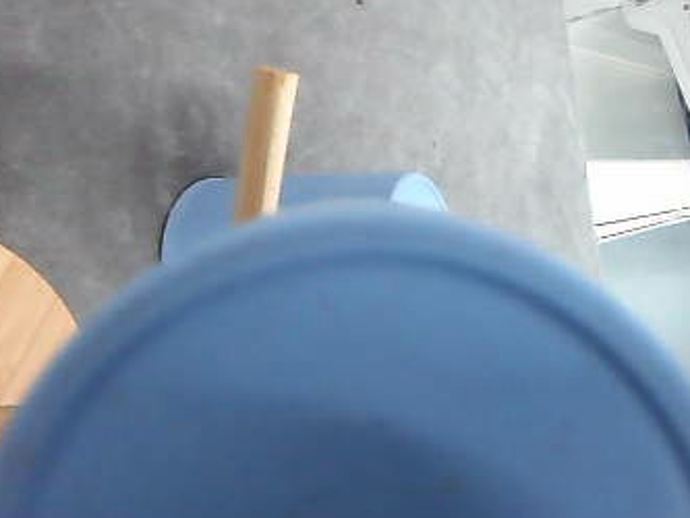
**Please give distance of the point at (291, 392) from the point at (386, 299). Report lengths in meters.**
0.010 meters

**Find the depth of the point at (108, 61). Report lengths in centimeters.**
40.7 centimeters

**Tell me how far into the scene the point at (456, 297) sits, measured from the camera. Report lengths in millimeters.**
70 millimeters

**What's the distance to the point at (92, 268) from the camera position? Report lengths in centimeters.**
38.6 centimeters

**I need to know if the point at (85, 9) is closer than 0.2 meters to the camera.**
no

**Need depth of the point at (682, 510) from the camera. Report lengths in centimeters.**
7.1 centimeters

